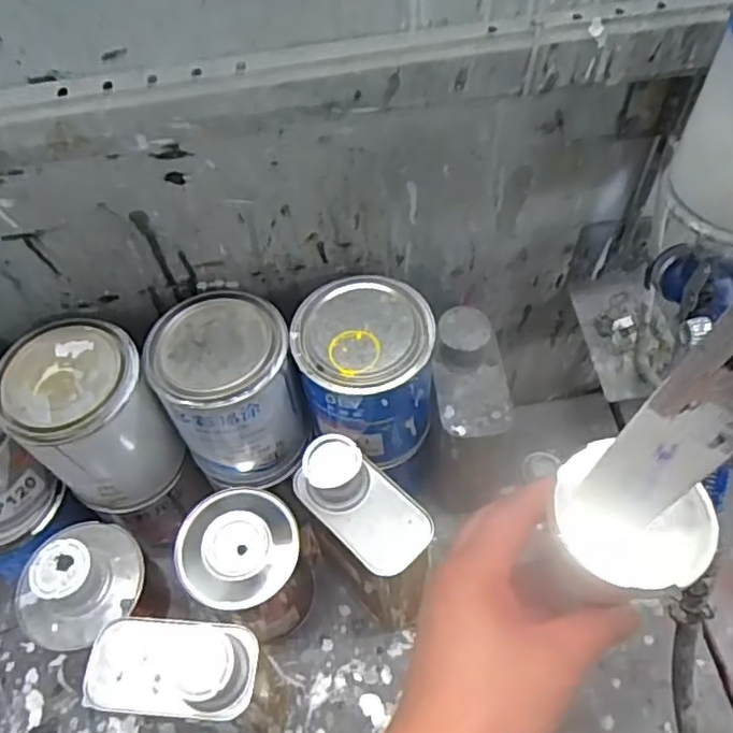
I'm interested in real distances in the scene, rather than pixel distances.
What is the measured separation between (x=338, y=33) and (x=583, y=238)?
0.281 metres

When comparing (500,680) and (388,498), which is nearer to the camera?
(500,680)

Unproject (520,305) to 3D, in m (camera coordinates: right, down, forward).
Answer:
(0.143, -0.056, 0.621)

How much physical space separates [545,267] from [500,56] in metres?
0.236

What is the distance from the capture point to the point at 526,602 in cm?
29.9

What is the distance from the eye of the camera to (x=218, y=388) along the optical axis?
482mm

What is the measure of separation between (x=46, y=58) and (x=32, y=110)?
0.032 m

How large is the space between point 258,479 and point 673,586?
0.396m

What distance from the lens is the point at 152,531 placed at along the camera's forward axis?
639 mm

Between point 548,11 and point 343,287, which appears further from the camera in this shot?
point 343,287

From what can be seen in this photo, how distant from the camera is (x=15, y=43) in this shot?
0.363 m

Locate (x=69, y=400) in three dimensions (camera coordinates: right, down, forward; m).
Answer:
(-0.215, 0.024, 0.485)

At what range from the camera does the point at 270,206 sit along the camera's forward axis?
0.481 metres

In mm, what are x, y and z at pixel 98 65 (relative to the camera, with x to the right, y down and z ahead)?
(-150, -169, 376)

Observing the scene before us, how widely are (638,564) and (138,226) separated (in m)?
0.387

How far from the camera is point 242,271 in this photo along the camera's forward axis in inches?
20.97

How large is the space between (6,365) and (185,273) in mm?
150

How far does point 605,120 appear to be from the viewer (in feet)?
1.524

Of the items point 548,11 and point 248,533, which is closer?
point 548,11

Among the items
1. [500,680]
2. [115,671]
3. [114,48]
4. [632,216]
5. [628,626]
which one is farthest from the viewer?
[632,216]

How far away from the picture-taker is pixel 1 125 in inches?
14.21

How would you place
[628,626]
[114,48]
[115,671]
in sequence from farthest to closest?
[115,671] > [114,48] > [628,626]

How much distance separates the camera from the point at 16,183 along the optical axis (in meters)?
0.438
